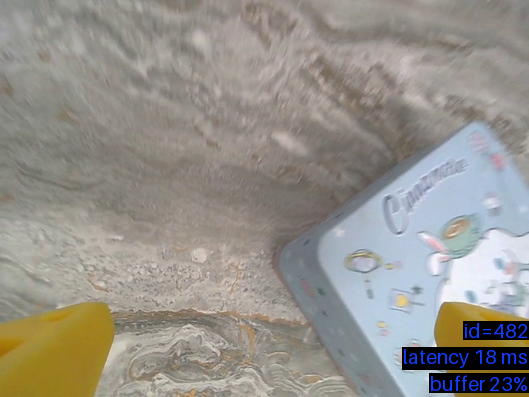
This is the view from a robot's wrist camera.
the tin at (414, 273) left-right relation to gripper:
right
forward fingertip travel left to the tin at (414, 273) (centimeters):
7.8
